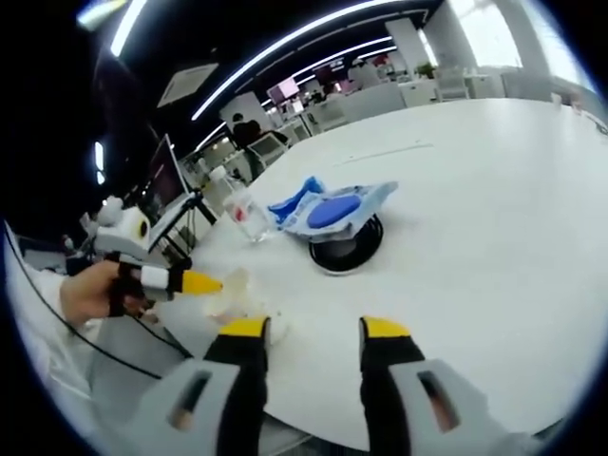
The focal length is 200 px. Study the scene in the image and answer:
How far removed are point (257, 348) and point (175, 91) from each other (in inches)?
143.35

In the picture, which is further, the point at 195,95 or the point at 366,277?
the point at 195,95

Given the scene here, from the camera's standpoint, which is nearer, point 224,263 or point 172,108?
point 224,263

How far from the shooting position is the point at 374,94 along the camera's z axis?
109.7 centimetres

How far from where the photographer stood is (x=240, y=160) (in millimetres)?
4099

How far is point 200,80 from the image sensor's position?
2236mm

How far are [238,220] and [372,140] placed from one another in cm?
50.7

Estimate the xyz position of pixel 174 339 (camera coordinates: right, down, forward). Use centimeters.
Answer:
(-29.1, 22.9, 29.6)

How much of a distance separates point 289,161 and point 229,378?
0.915 metres

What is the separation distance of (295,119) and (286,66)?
227.4 centimetres

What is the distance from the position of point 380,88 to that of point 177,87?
2.949m

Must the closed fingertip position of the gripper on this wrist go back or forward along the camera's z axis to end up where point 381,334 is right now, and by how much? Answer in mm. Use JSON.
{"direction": "back", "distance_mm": 44}

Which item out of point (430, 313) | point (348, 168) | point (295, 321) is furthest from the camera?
point (348, 168)

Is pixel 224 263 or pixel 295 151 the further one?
pixel 295 151

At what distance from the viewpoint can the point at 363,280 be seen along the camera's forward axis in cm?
22.8

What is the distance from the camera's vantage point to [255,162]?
362.2 centimetres

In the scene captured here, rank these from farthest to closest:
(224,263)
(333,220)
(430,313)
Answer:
(224,263) → (333,220) → (430,313)

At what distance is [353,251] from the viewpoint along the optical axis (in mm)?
264

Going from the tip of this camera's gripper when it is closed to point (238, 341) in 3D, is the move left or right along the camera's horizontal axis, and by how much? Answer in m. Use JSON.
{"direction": "left", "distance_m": 0.045}

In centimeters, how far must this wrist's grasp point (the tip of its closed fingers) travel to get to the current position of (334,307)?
9.7

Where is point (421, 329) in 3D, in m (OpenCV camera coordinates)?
(0.101, 0.092, 0.150)

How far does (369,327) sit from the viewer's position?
9.2cm

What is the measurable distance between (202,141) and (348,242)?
585.3cm

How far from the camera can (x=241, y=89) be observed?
424.3 cm

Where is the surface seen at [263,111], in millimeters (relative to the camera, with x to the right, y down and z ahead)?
(-1368, -3320, 4716)

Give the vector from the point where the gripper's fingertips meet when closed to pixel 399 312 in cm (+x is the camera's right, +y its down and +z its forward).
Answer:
(7.6, 2.7, 4.8)

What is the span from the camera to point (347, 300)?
8.57 inches
